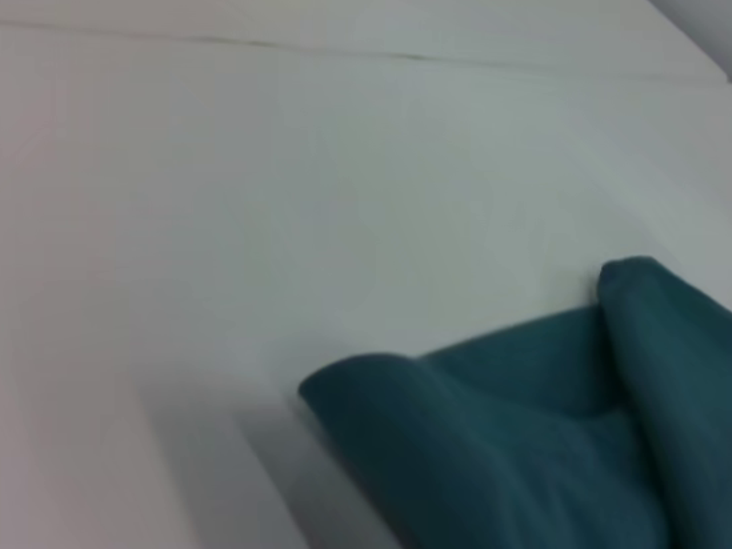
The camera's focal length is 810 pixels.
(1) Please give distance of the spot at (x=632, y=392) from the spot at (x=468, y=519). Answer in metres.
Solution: approximately 0.126 metres
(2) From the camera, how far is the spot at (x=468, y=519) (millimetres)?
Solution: approximately 241 millimetres
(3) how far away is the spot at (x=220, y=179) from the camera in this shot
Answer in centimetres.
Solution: approximately 31.4 centimetres
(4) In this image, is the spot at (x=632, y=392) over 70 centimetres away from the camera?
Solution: no
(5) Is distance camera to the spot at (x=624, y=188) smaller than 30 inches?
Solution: yes
